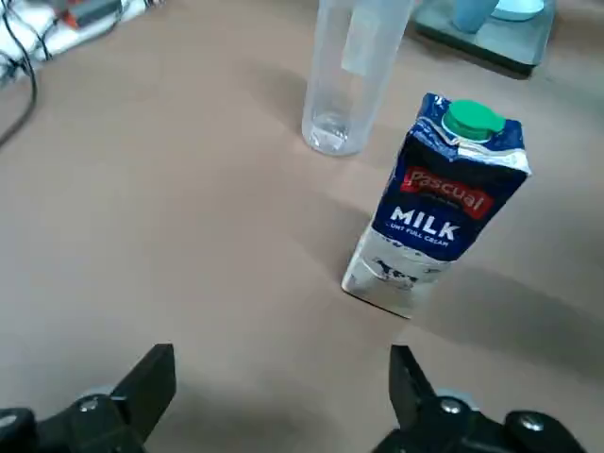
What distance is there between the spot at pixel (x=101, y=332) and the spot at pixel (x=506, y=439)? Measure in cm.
roughly 32 cm
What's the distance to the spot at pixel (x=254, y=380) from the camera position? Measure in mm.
roughly 308 mm
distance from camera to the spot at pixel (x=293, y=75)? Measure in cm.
roughly 57 cm
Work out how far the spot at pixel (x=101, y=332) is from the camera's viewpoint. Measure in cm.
roughly 31 cm
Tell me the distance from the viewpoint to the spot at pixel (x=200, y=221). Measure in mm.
roughly 392 mm
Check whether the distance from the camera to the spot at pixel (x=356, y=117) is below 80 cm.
yes
